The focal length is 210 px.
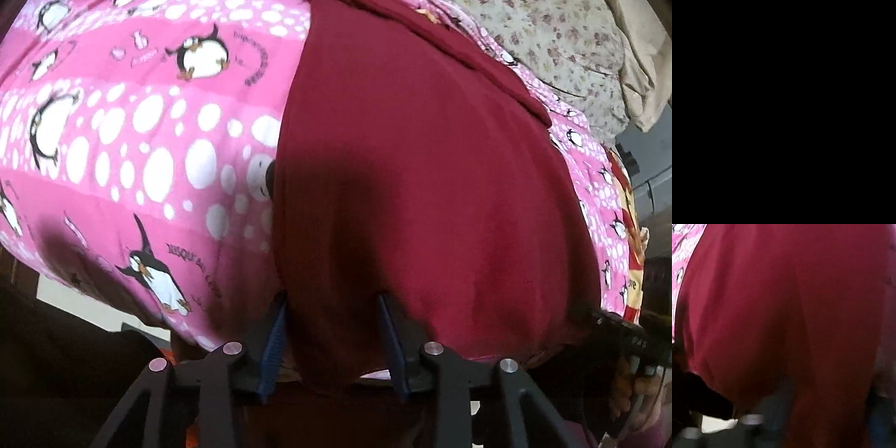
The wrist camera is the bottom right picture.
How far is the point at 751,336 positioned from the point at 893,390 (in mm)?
110

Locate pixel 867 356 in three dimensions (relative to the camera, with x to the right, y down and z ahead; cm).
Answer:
(4.5, 1.2, 10.6)

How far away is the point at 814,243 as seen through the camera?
14.1 cm

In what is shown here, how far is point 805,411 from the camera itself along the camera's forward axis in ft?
0.433

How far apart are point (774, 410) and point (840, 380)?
42 mm

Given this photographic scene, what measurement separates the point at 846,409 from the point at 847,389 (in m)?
0.012

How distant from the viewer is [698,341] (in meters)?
0.228

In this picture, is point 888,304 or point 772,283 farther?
point 772,283

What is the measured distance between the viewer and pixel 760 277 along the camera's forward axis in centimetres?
16.9

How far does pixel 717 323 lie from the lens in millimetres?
200

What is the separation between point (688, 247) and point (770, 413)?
0.455 meters

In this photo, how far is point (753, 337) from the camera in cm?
16.1

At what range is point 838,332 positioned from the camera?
11.9 centimetres

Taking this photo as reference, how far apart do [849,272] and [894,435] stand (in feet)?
0.317

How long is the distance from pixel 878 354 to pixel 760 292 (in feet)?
0.334

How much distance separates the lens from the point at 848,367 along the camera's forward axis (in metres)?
0.110

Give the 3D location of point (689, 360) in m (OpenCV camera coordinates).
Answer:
(-0.136, 0.035, 0.272)

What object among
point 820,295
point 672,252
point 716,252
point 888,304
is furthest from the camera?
point 672,252

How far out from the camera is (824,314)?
12.7 centimetres

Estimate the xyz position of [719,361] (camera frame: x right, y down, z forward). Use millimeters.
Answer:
(-61, 23, 186)

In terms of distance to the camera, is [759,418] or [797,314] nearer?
[759,418]

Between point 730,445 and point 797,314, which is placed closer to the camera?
point 730,445

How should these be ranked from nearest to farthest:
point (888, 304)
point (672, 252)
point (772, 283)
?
1. point (888, 304)
2. point (772, 283)
3. point (672, 252)
